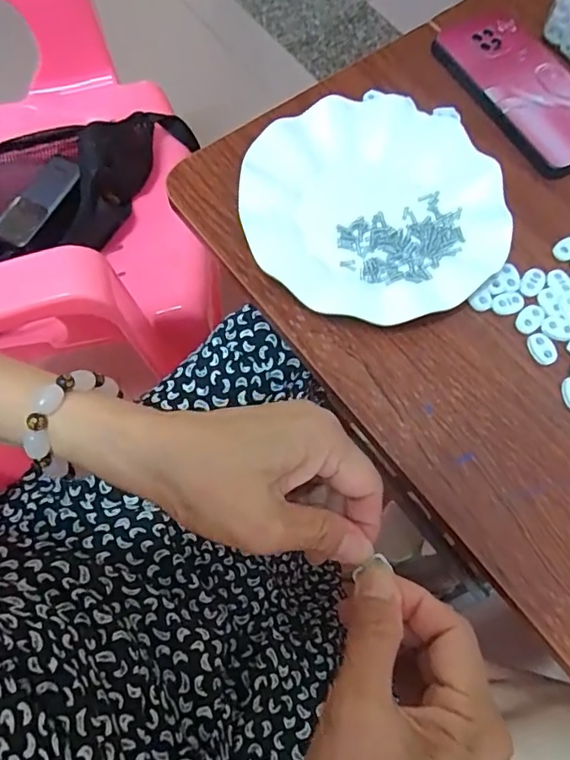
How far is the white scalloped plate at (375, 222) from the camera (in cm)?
38.7
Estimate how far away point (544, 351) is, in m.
0.359
